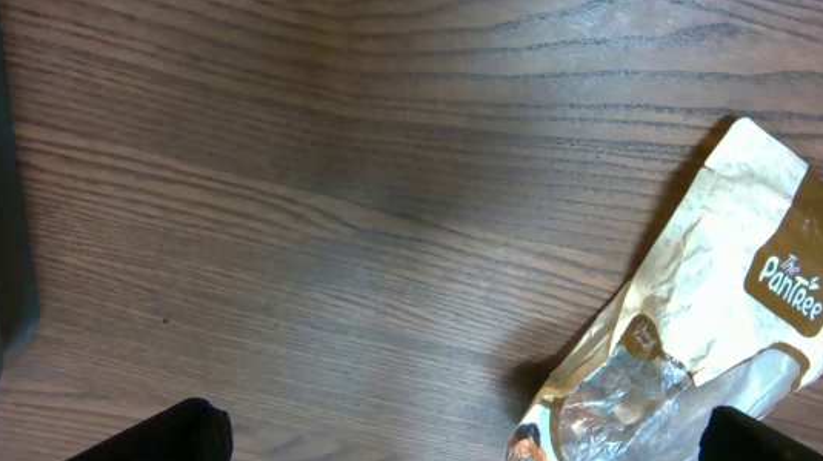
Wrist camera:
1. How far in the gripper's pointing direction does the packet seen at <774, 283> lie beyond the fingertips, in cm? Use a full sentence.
The forward distance from the fingertips along the approach axis to the packet seen at <774, 283> is 14.4 cm.
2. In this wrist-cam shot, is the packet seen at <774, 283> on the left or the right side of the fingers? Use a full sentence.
For alignment with the packet seen at <774, 283>, the direction of travel is right.
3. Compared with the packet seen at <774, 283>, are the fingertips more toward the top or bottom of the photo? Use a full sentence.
The fingertips are closer to the bottom edge than the packet seen at <774, 283>.
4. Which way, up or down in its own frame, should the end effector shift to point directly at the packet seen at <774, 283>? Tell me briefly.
Move the gripper down.
